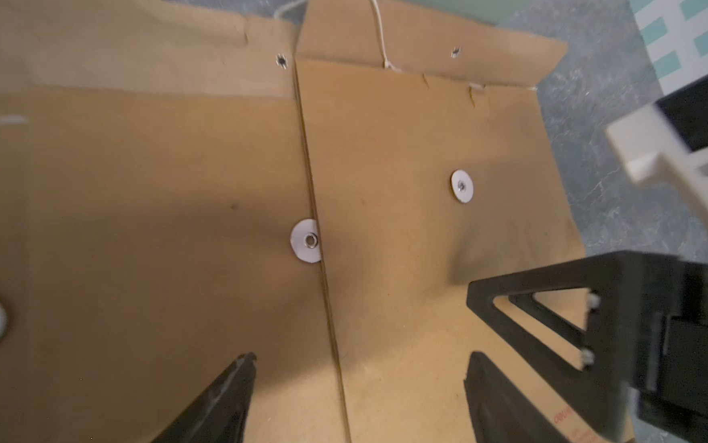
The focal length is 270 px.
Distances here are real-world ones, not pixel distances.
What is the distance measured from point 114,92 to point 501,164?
274 millimetres

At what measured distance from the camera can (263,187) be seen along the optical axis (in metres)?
0.16

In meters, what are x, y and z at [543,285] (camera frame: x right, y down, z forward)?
(0.091, 0.029, 0.128)

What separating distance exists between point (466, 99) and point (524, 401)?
0.746ft

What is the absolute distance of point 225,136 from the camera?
0.16 m

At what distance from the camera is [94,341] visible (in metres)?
0.12

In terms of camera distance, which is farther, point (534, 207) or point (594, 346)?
point (534, 207)

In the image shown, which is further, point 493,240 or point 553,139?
point 553,139

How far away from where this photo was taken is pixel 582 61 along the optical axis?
1.070 ft

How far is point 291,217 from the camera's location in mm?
164

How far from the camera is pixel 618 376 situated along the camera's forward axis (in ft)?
0.33

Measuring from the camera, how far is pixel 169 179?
14.6 centimetres

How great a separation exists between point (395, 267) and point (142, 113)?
0.552 ft

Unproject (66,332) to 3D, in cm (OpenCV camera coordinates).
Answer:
(-12.6, 4.6, 12.1)

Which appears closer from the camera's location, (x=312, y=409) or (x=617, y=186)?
(x=312, y=409)

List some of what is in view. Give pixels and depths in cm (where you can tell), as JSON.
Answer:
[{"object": "white string", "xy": [383, 42]}, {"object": "white button disc", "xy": [461, 187], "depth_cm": 21.2}]

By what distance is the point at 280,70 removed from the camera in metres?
0.18

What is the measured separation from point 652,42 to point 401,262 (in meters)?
0.63
